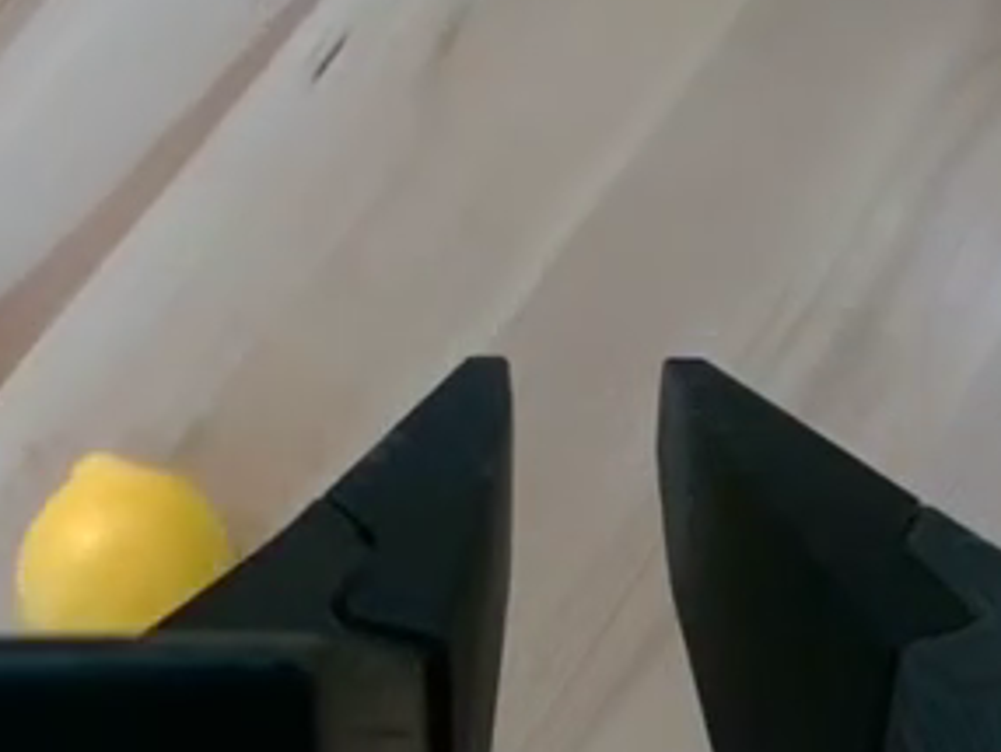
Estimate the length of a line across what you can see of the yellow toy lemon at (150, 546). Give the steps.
Actual span ≈ 4.2 cm
Edge pixels: (26, 541), (233, 550)
Apparent span = √((233 − 26)² + (550 − 541)²) = 207 px
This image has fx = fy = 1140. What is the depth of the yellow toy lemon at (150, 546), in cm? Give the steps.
Distance from the camera = focal length × actual span ÷ apparent span = 1140 × 4.2 ÷ 207 = 23.1 cm
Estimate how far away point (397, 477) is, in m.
0.078
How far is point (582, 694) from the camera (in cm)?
23.8
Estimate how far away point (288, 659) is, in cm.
3.5
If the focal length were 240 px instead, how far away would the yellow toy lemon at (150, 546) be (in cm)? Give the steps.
Distance from the camera = focal length × actual span ÷ apparent span = 240 × 4.2 ÷ 207 = 4.9 cm
